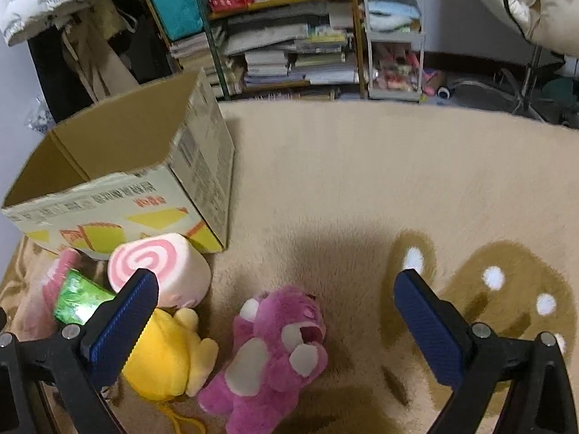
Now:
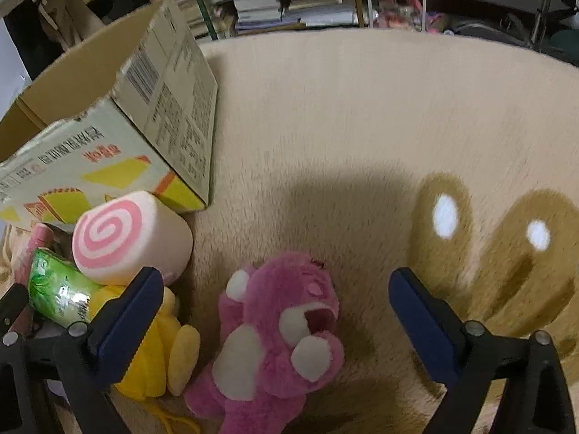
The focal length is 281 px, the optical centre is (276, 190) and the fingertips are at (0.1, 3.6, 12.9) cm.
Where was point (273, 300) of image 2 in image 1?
[277, 319]
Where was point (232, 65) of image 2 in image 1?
[247, 130]
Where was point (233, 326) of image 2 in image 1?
[245, 340]
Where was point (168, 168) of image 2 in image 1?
[200, 218]
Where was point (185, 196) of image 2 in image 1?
[209, 240]
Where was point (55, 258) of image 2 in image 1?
[87, 279]
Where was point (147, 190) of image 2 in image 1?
[179, 233]
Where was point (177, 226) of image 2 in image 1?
[201, 264]
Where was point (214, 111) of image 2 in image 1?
[231, 170]
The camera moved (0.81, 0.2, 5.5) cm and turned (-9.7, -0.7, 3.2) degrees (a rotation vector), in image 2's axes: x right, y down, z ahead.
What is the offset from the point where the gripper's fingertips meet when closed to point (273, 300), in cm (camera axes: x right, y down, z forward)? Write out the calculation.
Same point in image 1: (277, 319)
Lens distortion: too large to triangulate
Depth by eye ~ 12.6 cm
Right of the camera ~ -0.2 cm
Down from the camera ~ 5.2 cm
From the fingertips = (right, down, depth) - fingertips = (-0.2, 5.2, 12.6) - (0.1, 3.6, 12.9) = (-0.3, 1.6, -0.3) cm
Is that point where the fingertips would close? maybe
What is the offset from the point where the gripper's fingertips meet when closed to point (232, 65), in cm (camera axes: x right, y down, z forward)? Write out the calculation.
Same point in image 1: (247, 130)
Lens distortion: too large to triangulate
Depth by eye ~ 28.9 cm
Right of the camera ~ -4.9 cm
Down from the camera ~ -14.1 cm
From the fingertips = (right, down, depth) - fingertips = (-4.9, -14.1, 28.9) - (0.1, 3.6, 12.9) = (-5.0, -17.7, 16.0) cm
Is that point where the fingertips would close? no
